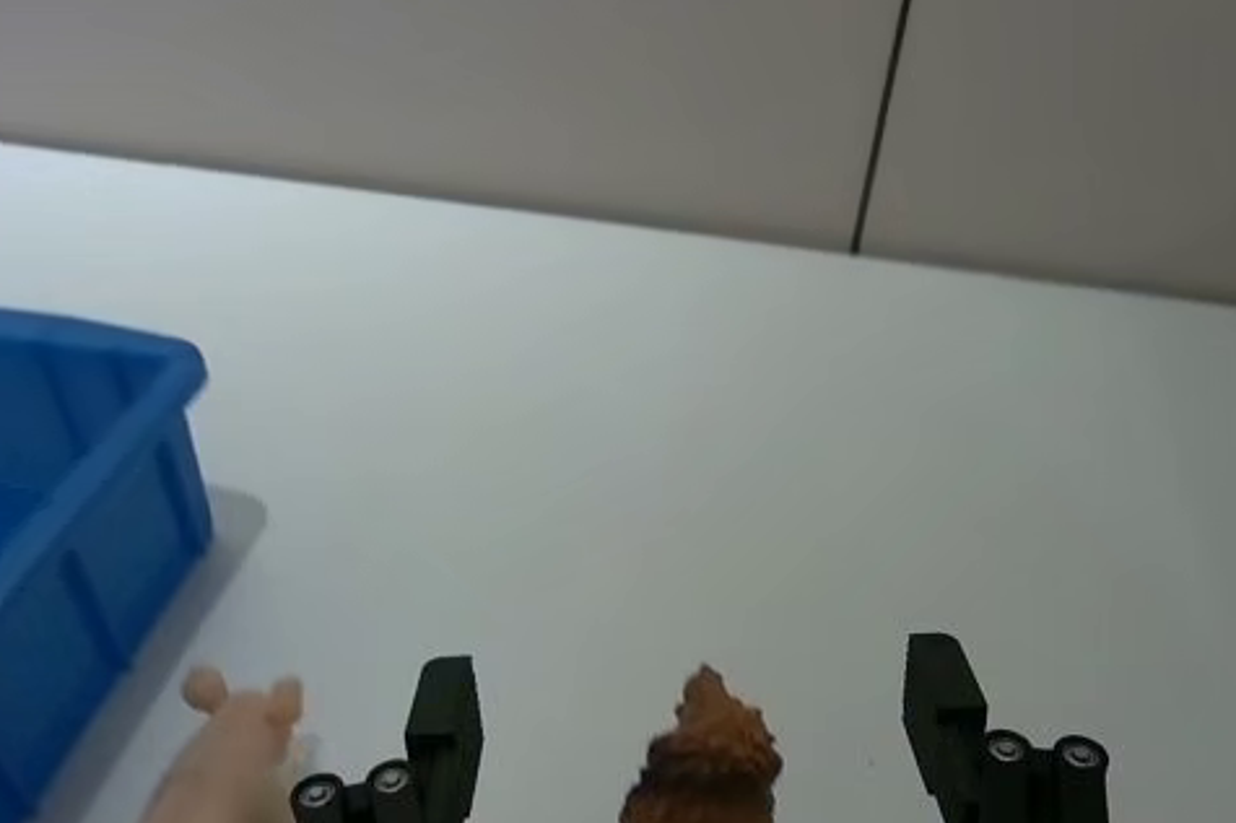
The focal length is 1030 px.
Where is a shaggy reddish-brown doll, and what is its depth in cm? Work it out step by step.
Pixel: (699, 803)
Edge pixels: (642, 774), (771, 792)
Span in pixels = sqrt((771 - 642)^2 + (792 - 774)^2) = 130 px
Real span: about 2.8 cm
Distance = focal length * real span / span in pixels = 1030 * 2.8 / 130 = 22.2 cm
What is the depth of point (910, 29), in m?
0.45
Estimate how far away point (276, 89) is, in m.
0.52
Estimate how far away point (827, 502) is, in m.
0.38
